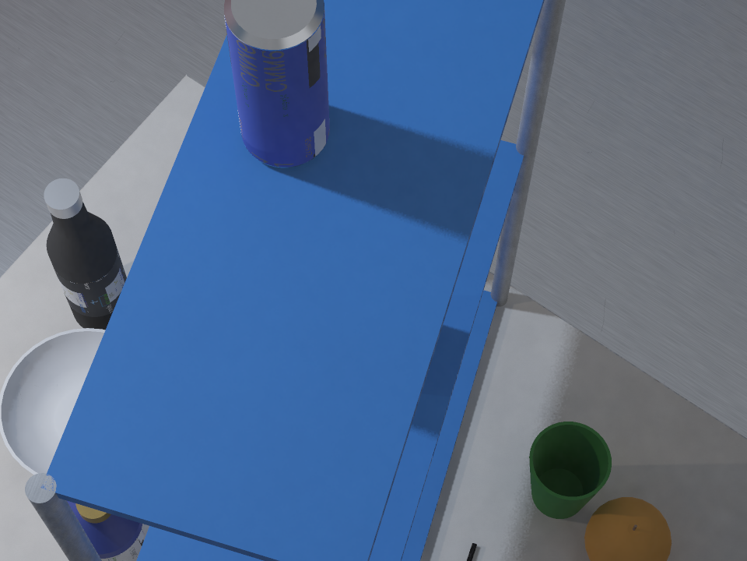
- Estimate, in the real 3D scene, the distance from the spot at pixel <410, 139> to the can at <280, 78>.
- about 0.13 m
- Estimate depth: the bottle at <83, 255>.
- about 1.39 m
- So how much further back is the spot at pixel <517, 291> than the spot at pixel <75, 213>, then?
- about 0.21 m
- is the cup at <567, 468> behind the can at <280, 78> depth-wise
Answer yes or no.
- yes
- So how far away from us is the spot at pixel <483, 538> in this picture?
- about 1.45 m
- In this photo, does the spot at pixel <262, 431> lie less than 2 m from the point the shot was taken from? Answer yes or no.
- yes
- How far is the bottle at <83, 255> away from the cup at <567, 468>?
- about 0.48 m
